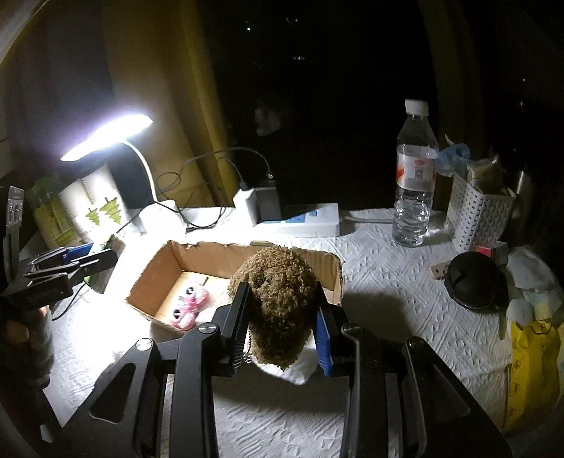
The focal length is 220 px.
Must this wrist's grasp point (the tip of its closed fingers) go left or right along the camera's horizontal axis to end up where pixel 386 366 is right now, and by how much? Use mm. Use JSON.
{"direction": "right", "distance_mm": 38}

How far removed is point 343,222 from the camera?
1.290ft

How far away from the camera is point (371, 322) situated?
22.7 centimetres

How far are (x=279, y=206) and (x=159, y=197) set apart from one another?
11.00 inches

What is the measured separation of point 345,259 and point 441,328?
17.8cm

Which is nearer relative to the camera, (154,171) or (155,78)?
(155,78)

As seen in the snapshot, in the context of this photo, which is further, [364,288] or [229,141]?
[229,141]

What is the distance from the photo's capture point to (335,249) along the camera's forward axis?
336 millimetres

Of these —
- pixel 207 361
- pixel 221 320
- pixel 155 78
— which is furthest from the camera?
pixel 155 78

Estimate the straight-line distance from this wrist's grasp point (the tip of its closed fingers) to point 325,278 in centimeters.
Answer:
14.2

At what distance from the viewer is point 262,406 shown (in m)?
0.168

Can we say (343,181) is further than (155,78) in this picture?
Yes

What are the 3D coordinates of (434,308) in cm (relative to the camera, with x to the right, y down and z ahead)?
(20.1, 10.1, 21.4)

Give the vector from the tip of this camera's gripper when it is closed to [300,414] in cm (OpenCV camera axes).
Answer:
(1.9, 14.6, 2.6)

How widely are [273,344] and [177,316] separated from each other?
7.87 inches

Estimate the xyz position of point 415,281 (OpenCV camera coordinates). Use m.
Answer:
(0.191, 0.073, 0.256)

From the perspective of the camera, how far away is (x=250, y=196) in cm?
36.3

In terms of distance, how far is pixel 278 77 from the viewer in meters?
0.462

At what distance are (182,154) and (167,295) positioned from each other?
1.264ft

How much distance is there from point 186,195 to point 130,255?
244mm

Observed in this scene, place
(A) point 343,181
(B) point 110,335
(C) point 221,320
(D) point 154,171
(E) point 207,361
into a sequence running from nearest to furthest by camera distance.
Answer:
(E) point 207,361 < (C) point 221,320 < (B) point 110,335 < (D) point 154,171 < (A) point 343,181

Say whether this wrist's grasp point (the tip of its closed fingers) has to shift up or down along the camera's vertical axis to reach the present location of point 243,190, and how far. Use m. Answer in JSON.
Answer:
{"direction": "up", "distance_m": 0.108}

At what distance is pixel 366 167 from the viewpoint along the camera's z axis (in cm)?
56.9

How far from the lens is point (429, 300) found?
0.225 meters

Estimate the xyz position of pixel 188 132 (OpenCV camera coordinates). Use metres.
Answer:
(-0.245, -0.261, 0.505)

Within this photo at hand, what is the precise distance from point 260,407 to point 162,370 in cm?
17.0

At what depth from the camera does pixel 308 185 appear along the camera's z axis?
62.2cm
